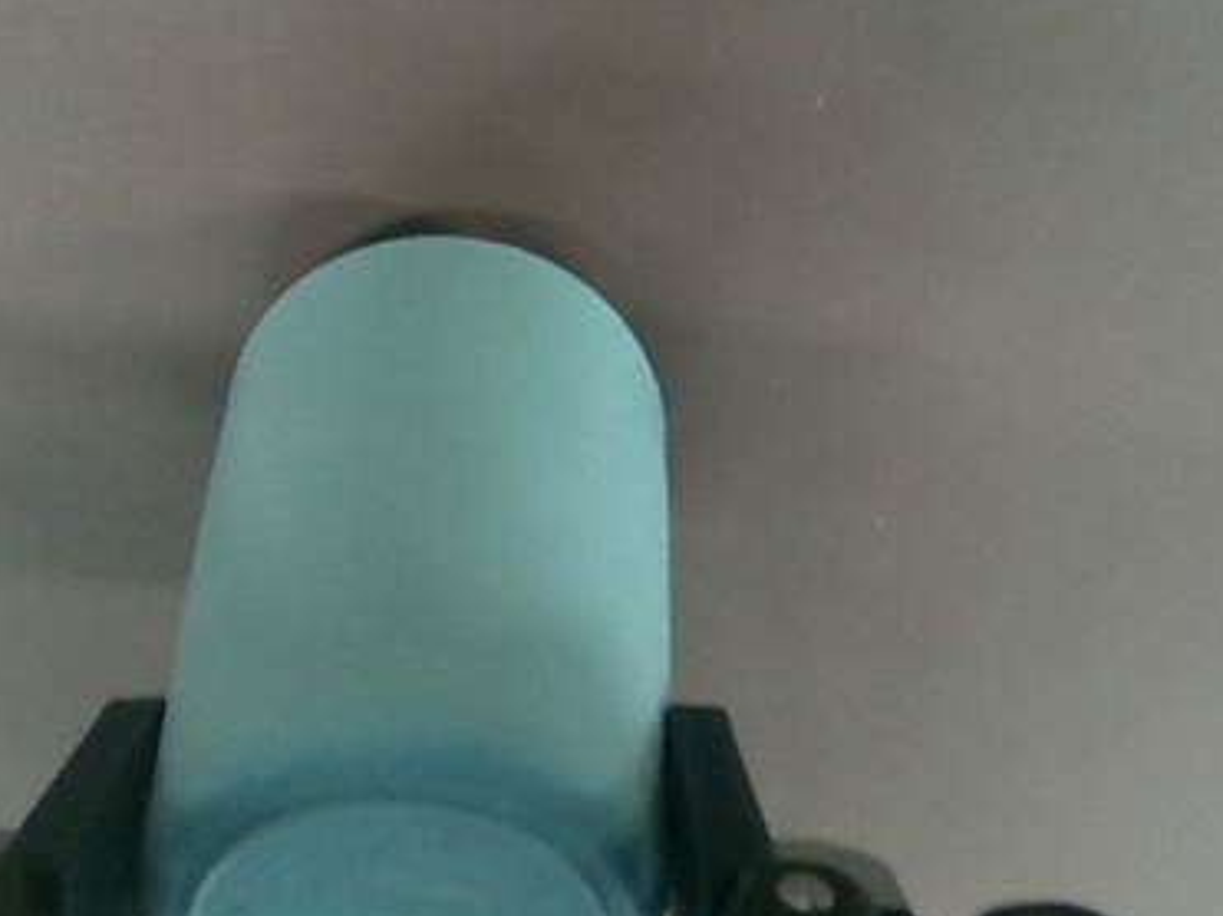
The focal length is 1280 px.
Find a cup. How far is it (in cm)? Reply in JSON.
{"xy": [403, 841], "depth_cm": 12.5}
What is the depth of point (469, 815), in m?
0.124
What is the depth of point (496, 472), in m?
0.152
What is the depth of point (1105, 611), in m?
0.235
